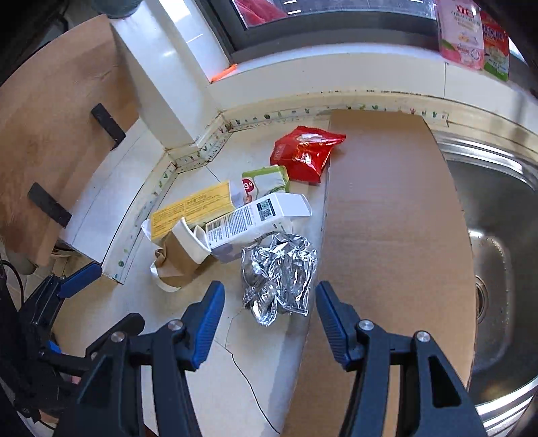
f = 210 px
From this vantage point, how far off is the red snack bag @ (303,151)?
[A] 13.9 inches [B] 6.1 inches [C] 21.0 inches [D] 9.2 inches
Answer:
D
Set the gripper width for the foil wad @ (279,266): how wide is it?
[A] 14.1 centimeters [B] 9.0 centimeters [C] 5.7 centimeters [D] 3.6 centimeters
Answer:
C
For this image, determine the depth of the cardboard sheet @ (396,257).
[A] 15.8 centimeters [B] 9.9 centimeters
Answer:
A
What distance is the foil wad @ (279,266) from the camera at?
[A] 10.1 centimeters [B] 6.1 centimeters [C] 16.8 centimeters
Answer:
C
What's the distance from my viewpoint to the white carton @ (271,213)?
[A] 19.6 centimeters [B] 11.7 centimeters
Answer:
A
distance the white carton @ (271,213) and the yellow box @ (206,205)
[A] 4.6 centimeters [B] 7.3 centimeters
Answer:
B
